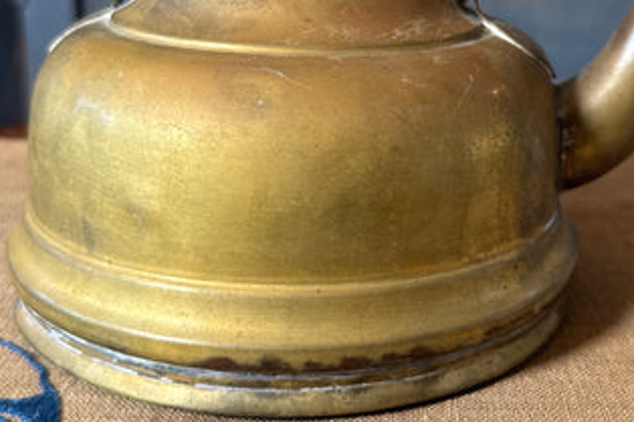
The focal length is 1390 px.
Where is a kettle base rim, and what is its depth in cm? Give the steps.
Pixel: (289, 386)
Opposite edges: (47, 358), (552, 334)
Size in pixels = √((552 − 47)² + (358 − 334)²) = 506 px
True size ≈ 11.1 cm
Depth = focal length × true size / size in pixels = 1390 × 11.1 / 506 = 30.5 cm
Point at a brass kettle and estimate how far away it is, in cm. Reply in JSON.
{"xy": [313, 106], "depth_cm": 29.1}
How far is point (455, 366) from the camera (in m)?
0.312
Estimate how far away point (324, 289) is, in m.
0.295
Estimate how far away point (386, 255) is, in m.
0.297
